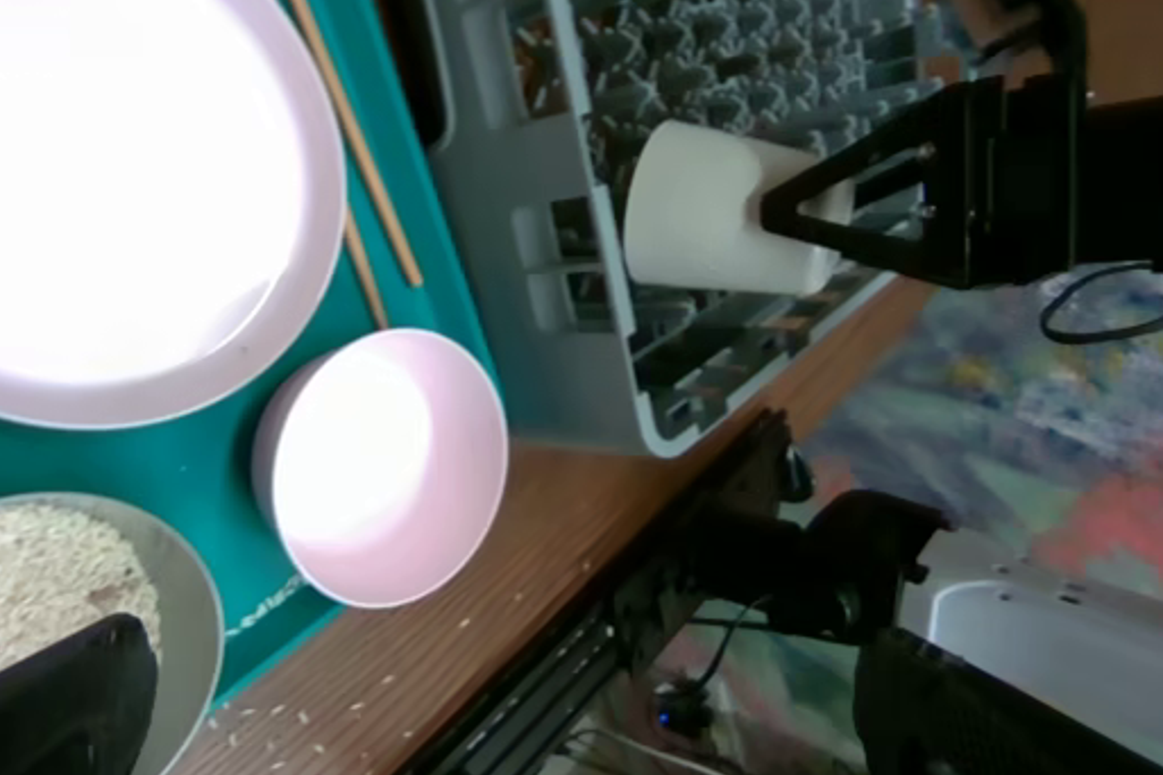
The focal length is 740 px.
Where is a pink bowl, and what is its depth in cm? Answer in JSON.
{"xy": [381, 447], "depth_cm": 35.5}
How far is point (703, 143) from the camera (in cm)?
31.4
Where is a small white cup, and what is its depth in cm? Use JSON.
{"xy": [699, 243], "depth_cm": 31.5}
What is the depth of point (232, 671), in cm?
31.2
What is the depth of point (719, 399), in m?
0.392
